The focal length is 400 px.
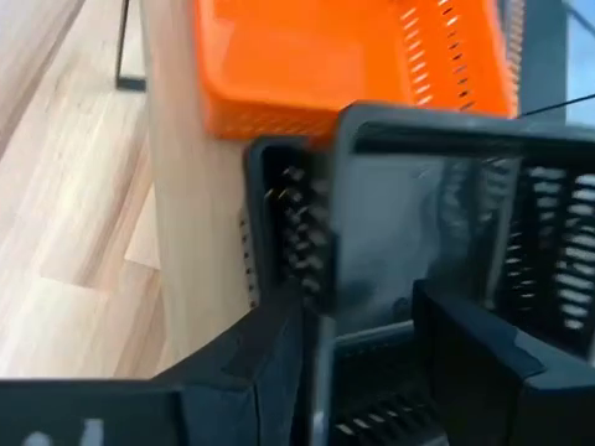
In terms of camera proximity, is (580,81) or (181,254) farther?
(580,81)

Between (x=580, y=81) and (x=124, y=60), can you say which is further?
(x=580, y=81)

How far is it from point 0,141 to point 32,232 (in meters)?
0.065

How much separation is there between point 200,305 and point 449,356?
4.69 inches

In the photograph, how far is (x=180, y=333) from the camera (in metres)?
0.168

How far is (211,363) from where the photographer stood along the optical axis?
0.062m

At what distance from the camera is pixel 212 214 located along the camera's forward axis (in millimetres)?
183

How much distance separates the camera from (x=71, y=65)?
1.023ft

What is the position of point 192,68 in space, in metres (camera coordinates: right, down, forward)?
(-0.049, -0.073, 0.192)

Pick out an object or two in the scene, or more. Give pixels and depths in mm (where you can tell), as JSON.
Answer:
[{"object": "black basket", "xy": [453, 236]}, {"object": "shelf", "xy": [181, 249], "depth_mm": 175}]

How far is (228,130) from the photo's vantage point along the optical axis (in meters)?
0.176

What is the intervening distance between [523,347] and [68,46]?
1.182ft

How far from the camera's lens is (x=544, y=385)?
53 millimetres

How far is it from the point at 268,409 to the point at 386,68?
22.5 centimetres

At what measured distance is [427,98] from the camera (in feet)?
0.748

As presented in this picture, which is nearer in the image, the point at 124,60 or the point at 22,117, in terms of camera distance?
the point at 22,117

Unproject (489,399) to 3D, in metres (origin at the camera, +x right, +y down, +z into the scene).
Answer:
(0.031, 0.029, 0.063)

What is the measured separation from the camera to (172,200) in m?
0.178
